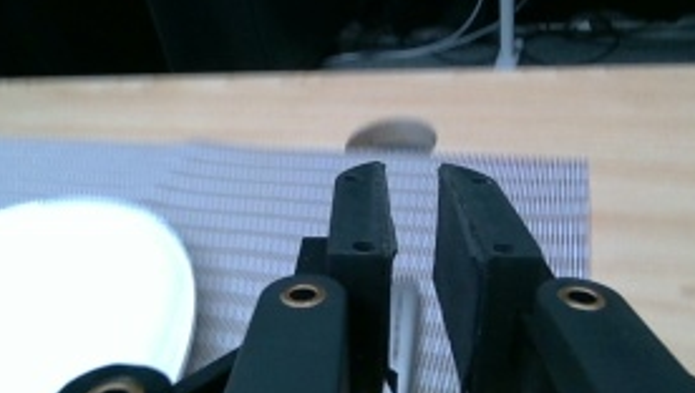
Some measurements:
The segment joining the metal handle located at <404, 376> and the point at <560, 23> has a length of 188.7 cm.
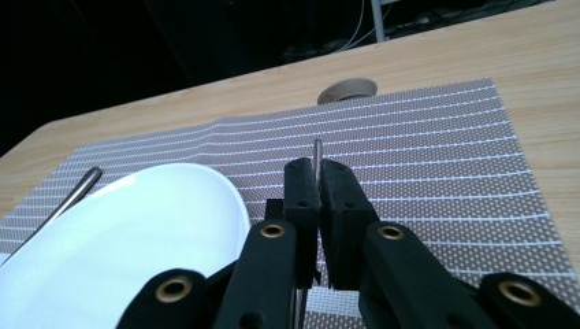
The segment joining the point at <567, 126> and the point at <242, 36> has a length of 143.8 cm.
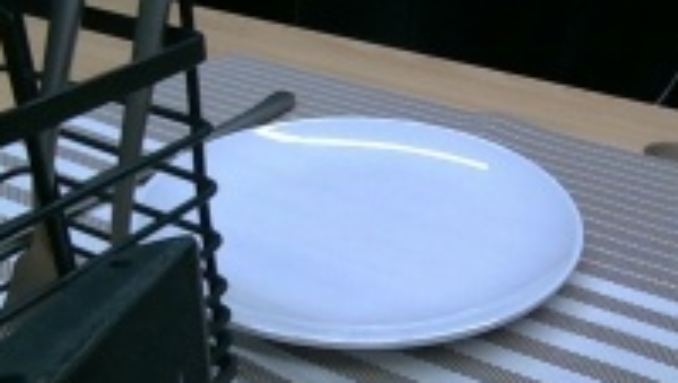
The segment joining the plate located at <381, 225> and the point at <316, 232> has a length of 3.1 cm.
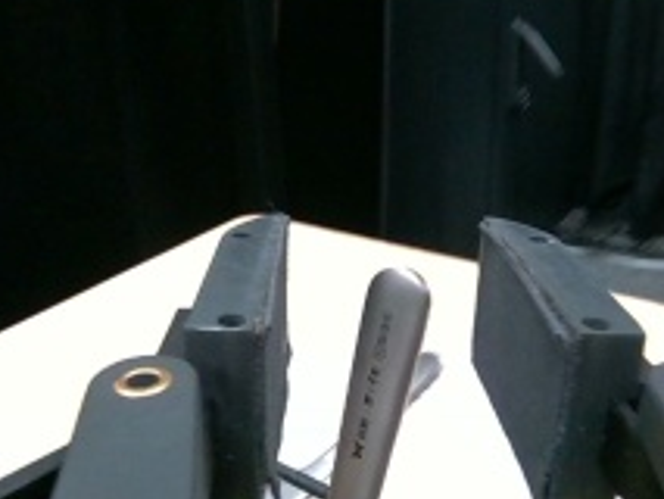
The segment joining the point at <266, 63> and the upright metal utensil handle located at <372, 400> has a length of 143.8 cm.
